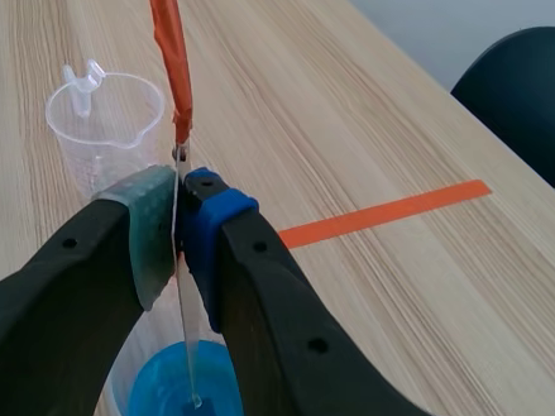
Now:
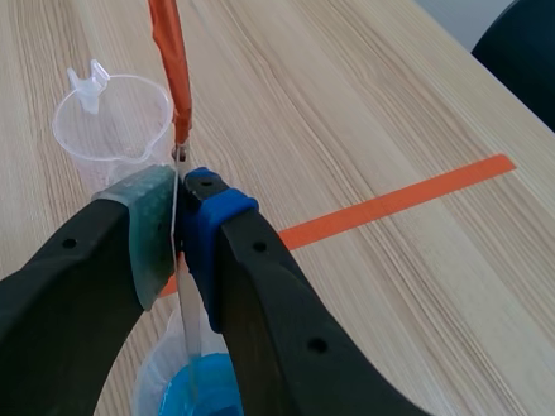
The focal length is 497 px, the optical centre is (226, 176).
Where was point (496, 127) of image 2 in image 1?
[472, 155]
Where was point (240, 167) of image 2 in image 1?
[226, 176]
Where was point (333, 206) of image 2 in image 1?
[315, 216]
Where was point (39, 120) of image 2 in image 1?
[29, 121]
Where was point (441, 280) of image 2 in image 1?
[421, 289]
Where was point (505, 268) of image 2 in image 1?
[482, 282]
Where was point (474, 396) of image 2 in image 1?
[454, 402]
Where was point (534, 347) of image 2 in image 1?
[512, 357]
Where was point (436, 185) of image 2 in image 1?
[416, 203]
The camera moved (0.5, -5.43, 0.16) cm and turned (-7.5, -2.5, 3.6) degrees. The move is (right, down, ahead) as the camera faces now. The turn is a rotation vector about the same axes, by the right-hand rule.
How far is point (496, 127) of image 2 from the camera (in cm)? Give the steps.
Match in image 1: (472, 155)
Lens distortion: small
Corrected for the turn = (472, 155) rotated by (7.5, 2.5, -3.6) degrees = (500, 71)
Parallax in y = 71 − 127 = -56 px
Pixels from centre = 71 − 176 = -105 px
Depth = (focal length × move down − pixels from centre × move ahead) ÷ parallax = (497 × (-5.43) − (-105) × 0.16) ÷ (-56) = (-2698.71 − (-16.8)) ÷ (-56) = -2681.91 ÷ (-56) = 47.9 cm
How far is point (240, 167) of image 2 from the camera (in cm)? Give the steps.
Match in image 1: (226, 176)
Lens distortion: small
Corrected for the turn = (226, 176) rotated by (7.5, 2.5, -3.6) degrees = (246, 110)
Parallax in y = 110 − 167 = -57 px
Pixels from centre = 110 − 176 = -66 px
Depth = (focal length × move down − pixels from centre × move ahead) ÷ parallax = (497 × (-5.43) − (-66) × 0.16) ÷ (-57) = (-2698.71 − (-10.56)) ÷ (-57) = -2688.15 ÷ (-57) = 47.2 cm
